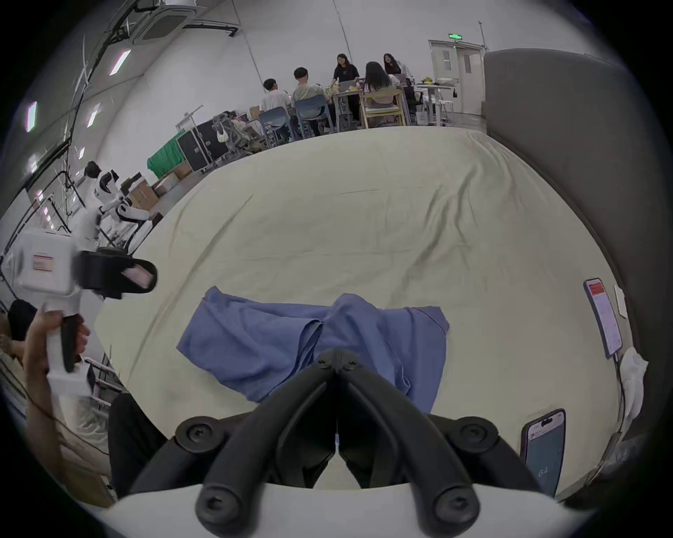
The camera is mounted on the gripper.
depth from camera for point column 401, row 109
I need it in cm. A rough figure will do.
206 cm
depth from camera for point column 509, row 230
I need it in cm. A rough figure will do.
31 cm
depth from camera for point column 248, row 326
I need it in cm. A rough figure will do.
21 cm
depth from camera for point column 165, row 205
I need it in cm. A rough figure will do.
383 cm
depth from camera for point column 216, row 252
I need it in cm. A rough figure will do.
47 cm
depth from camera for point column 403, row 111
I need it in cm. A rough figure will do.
212 cm
